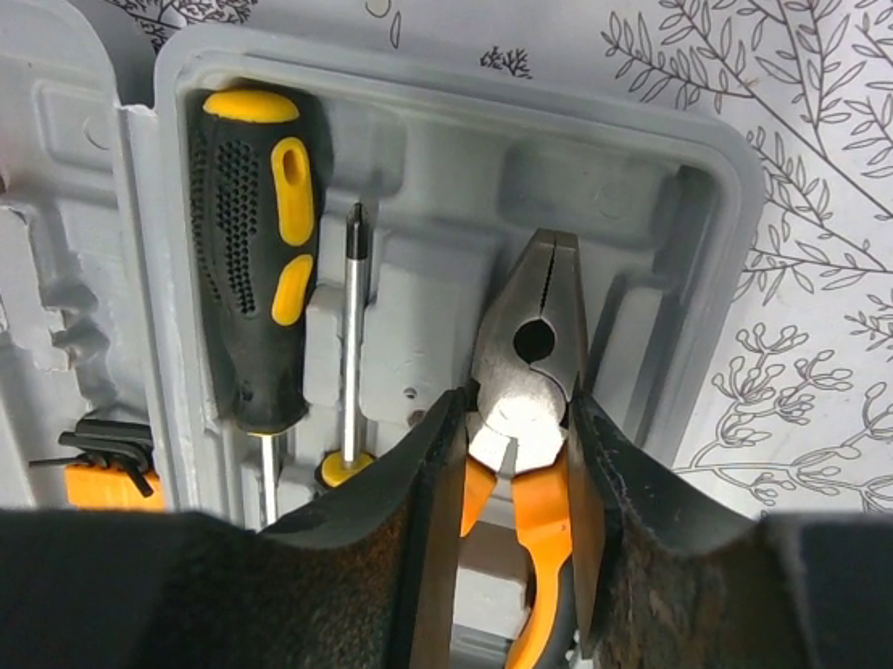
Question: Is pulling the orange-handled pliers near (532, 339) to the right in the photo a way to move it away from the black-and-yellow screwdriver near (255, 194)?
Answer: yes

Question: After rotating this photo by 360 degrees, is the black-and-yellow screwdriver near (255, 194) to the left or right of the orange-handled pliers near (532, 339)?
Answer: left

